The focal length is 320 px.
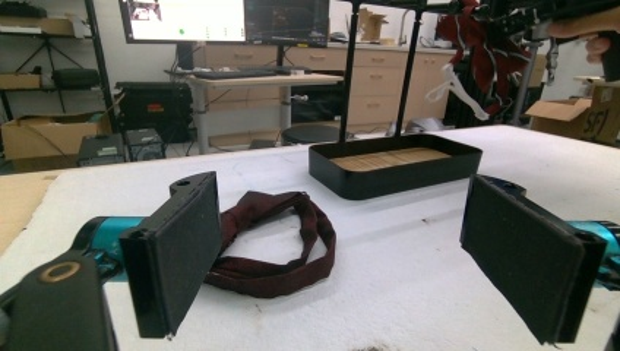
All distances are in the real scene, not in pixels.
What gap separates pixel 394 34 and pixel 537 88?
1.72 metres

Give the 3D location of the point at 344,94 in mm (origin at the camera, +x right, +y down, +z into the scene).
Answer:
(40, -96, 375)

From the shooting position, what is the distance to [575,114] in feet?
6.15

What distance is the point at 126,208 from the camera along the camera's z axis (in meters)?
0.28

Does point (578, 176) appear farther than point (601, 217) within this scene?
Yes

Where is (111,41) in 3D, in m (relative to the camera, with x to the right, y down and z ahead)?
(-1.589, -1.073, 2.522)

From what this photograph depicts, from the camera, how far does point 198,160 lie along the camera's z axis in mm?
404

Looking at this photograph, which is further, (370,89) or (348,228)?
(370,89)

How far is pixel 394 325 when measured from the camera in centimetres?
17.0

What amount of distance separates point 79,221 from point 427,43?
3.72 metres

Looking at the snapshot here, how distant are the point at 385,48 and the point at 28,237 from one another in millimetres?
3065

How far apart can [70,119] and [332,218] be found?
2.51 meters

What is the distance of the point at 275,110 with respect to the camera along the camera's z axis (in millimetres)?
2098

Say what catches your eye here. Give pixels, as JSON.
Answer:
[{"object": "dark maroon bow tie", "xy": [274, 242]}]

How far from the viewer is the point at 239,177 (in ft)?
1.18

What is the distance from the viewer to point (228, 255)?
8.80 inches

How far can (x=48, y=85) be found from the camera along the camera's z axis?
2281 millimetres

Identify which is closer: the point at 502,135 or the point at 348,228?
the point at 348,228
